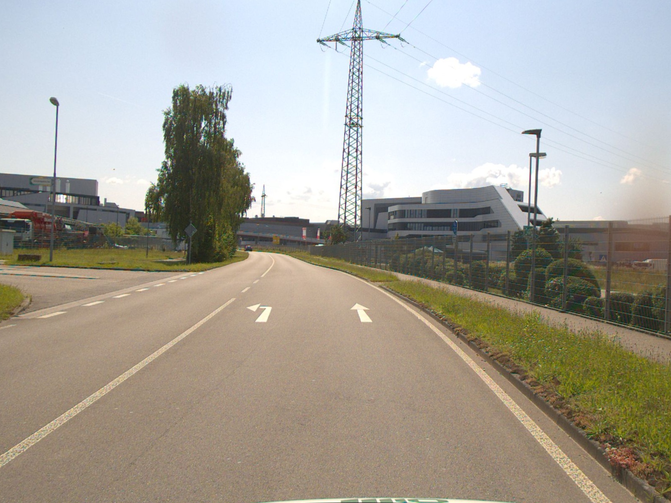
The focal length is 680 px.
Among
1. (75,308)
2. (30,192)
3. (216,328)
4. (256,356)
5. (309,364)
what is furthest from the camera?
(30,192)

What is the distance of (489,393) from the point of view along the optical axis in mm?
7178

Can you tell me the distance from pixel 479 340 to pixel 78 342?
6380 mm

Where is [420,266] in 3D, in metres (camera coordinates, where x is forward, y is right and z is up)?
(37.85, 4.75, -0.80)

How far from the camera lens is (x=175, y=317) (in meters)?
15.0

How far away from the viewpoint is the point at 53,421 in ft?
19.7

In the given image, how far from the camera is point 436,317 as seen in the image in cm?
1503

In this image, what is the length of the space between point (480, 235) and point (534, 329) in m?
15.0

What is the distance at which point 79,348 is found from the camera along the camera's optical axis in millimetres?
10277

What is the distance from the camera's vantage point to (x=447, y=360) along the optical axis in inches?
371

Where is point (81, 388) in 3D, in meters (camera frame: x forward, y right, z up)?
(7.44, -2.74, -1.42)

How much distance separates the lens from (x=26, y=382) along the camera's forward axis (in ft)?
25.6

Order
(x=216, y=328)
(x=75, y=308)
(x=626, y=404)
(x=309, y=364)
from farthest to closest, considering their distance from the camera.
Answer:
(x=75, y=308)
(x=216, y=328)
(x=309, y=364)
(x=626, y=404)

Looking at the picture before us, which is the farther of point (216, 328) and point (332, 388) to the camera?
point (216, 328)

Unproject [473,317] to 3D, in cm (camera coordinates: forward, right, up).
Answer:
(1258, 257, -118)

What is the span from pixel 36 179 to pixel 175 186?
21.8 m

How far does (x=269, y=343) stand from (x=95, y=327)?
3991 millimetres

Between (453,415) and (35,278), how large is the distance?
23.6 m

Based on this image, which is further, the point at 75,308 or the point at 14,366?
the point at 75,308

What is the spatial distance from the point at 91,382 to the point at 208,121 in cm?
5024

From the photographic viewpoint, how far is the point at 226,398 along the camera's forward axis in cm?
695

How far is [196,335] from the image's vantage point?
12045 millimetres

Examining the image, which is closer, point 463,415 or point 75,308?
point 463,415
